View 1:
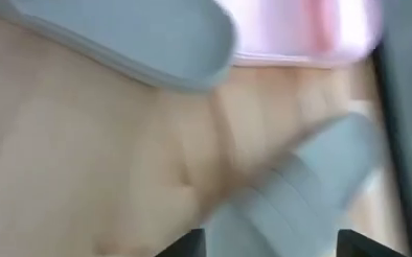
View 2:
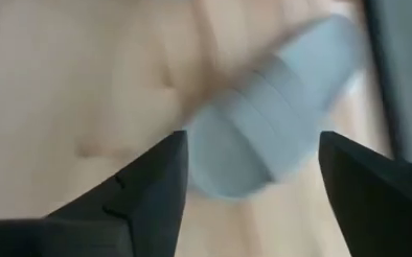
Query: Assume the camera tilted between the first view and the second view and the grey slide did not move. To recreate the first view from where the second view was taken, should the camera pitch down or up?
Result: up
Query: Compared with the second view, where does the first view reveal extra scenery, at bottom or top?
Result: top
